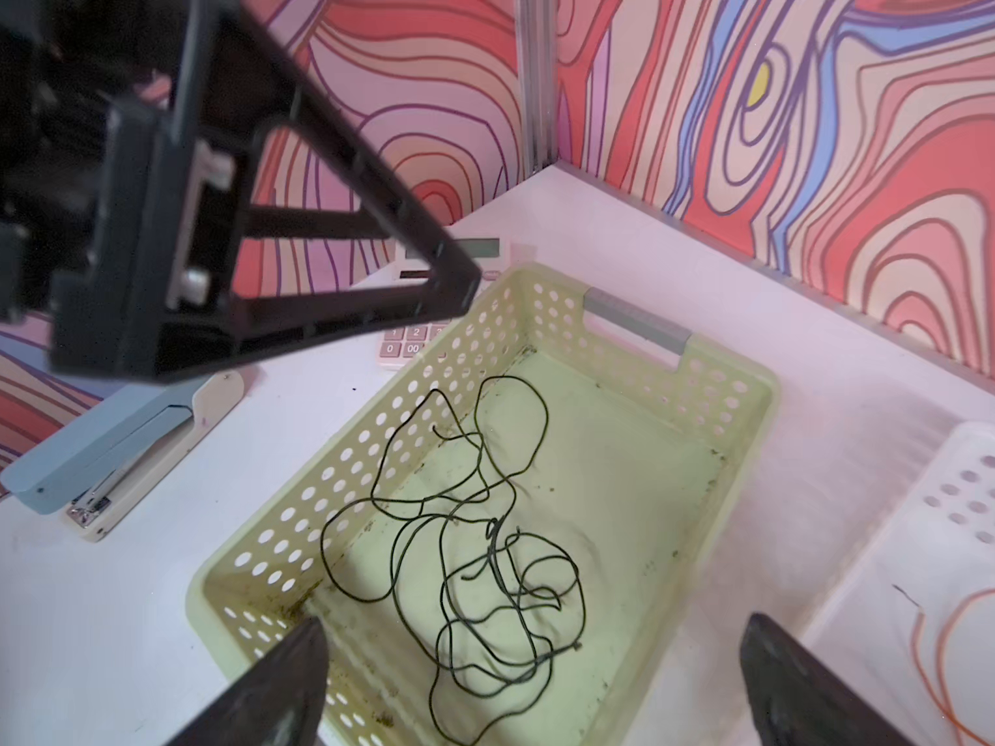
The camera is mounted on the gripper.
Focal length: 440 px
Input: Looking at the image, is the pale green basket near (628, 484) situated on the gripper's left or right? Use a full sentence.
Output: To center on the pale green basket near (628, 484), the arm must translate right.
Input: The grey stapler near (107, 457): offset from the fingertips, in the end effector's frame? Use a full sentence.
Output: Measured from the fingertips in the end effector's frame, the grey stapler near (107, 457) lies 30.3 centimeters to the left, 9.8 centimeters down and 20.6 centimeters forward.
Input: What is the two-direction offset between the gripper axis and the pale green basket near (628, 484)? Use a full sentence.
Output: To center the pale green basket near (628, 484) on the tool axis, the gripper moves 7.7 centimeters to the right and 11.7 centimeters down.
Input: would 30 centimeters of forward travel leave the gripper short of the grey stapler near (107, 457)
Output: nope
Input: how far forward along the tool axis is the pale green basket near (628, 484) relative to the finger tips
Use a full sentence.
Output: Measured along the approach axis, the fingertips are short of the pale green basket near (628, 484) by 19.7 centimeters.
